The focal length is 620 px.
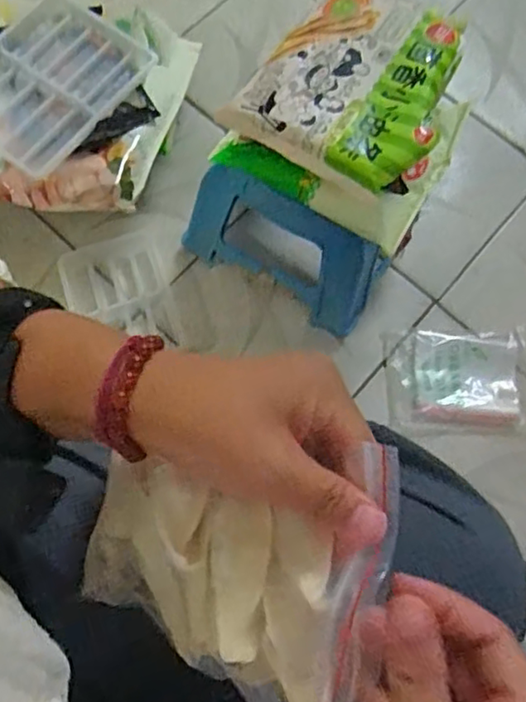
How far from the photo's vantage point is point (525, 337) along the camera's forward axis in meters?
0.931

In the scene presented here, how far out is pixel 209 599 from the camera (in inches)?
10.99

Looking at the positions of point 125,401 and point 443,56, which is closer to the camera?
point 125,401

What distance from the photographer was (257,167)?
645mm

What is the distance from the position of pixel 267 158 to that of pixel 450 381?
1.445 ft

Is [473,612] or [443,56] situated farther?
[443,56]

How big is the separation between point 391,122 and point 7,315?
1.401 feet

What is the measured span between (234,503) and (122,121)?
26.69 inches

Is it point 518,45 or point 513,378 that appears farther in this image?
point 518,45

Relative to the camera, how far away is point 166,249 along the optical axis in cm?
92.2

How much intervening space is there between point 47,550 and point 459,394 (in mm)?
645

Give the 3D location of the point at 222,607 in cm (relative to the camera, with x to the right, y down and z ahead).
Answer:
(-1.8, 10.9, 27.4)

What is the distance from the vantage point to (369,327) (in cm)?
90.8

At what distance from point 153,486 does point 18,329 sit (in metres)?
0.098

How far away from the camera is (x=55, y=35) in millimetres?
820

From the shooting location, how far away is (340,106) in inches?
22.96

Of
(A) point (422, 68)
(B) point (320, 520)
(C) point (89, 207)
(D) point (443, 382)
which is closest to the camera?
(B) point (320, 520)

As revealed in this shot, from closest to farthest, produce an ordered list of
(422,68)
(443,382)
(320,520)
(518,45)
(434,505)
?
(320,520), (434,505), (422,68), (443,382), (518,45)

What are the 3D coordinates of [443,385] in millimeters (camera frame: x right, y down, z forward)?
(252, 48, 890)

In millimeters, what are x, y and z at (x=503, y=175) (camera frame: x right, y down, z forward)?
(384, -282, 996)

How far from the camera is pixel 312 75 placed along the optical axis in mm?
588

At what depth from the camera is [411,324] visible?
0.909 meters

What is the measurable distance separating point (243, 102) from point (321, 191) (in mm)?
121
